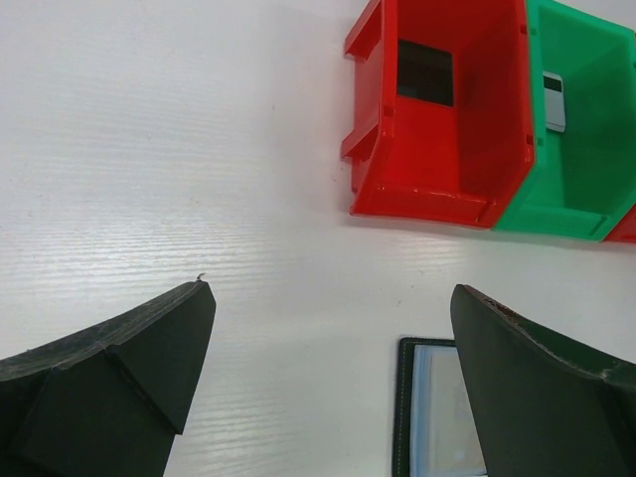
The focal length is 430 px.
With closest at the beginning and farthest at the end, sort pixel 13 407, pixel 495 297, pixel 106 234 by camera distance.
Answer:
pixel 13 407
pixel 106 234
pixel 495 297

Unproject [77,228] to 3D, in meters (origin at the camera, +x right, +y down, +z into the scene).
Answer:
(-0.149, -0.006, 0.275)

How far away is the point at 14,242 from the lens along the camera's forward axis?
264 millimetres

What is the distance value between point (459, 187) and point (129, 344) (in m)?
0.317

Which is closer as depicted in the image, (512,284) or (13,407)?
(13,407)

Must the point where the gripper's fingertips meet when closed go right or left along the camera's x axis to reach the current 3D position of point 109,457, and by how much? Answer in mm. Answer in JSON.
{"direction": "left", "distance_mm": 46}

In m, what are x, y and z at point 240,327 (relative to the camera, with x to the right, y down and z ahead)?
(-0.052, 0.060, 0.295)

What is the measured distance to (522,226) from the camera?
0.340m

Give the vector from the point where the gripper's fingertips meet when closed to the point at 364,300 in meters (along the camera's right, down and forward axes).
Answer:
(0.031, 0.029, 0.175)

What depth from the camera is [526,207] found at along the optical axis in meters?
0.325

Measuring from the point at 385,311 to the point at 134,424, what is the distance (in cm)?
24.8

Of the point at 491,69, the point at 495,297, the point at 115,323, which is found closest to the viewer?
the point at 115,323

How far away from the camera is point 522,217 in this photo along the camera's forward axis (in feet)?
1.087

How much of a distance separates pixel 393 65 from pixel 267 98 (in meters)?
0.103

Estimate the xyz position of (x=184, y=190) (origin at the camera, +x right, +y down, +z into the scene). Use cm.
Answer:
(-9.0, -3.3, 29.8)

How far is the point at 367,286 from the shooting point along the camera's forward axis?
0.327m

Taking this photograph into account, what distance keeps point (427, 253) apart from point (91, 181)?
24.7cm

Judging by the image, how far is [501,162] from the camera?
315mm

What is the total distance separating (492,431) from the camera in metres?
0.103

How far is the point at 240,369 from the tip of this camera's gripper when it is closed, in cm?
16.7

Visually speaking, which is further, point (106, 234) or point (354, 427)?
point (354, 427)

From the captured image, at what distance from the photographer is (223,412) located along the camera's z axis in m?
0.283

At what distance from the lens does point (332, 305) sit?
1.037 ft

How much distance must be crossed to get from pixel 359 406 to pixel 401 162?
19.3cm

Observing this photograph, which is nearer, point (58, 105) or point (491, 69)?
point (58, 105)

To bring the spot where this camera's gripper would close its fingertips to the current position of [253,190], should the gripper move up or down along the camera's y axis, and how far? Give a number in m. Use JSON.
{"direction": "up", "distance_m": 0.053}

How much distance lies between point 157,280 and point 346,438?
0.558 ft
